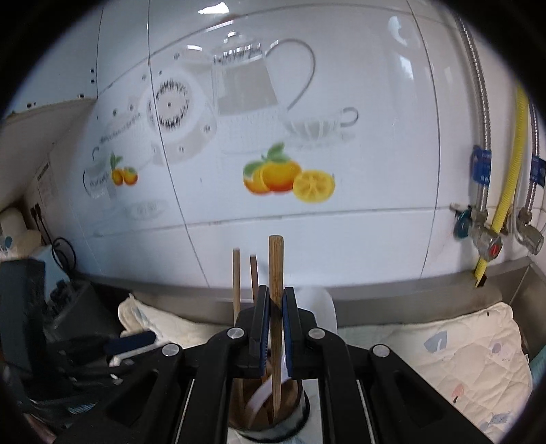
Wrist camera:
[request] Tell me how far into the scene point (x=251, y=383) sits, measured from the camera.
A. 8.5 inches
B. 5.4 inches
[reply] A
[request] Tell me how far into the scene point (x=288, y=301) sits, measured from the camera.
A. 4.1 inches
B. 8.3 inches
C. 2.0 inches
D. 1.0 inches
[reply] A
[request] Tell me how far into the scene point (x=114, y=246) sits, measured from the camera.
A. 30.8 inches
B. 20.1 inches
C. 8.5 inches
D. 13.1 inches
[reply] D
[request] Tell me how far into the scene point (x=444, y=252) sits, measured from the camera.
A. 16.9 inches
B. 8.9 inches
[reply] B
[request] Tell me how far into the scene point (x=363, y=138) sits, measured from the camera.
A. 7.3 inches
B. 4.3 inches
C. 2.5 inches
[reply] A
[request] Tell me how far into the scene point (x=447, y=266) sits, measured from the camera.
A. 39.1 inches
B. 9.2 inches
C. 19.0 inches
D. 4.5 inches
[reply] B
